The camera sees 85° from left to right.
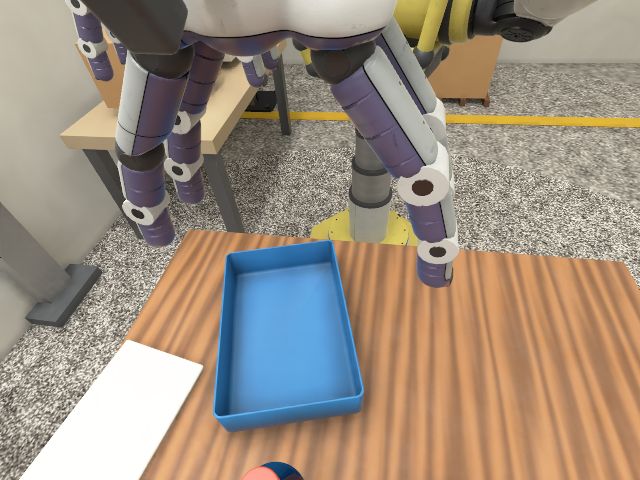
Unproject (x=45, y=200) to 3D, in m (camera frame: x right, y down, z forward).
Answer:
(-1.200, -0.173, 1.522)

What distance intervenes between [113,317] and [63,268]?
397 mm

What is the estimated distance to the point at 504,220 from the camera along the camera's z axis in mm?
1768

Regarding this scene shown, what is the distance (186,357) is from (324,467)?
249 millimetres

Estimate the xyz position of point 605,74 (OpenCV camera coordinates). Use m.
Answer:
(2.339, -1.356, 2.852)

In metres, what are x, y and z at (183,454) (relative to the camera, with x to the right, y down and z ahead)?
(-0.169, 0.266, 0.431)

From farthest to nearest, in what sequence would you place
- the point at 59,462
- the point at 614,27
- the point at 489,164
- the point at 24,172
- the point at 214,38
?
the point at 614,27
the point at 489,164
the point at 24,172
the point at 59,462
the point at 214,38

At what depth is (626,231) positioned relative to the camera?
65.74 inches

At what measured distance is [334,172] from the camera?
2.136 metres

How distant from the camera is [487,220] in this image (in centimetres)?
177.5

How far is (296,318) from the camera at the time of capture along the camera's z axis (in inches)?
21.69

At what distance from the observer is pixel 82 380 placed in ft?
4.316

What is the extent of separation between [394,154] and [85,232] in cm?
198.1

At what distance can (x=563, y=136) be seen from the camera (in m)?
2.262

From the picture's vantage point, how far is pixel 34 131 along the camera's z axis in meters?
1.451

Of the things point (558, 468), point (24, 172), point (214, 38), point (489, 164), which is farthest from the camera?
point (489, 164)

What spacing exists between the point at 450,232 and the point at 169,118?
0.605 ft

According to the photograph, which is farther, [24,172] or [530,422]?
[24,172]

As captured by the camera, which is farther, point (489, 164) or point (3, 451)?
point (489, 164)

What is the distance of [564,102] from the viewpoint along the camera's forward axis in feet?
8.433

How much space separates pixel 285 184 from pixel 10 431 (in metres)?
1.583

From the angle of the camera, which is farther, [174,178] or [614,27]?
[614,27]

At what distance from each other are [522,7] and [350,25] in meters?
0.748
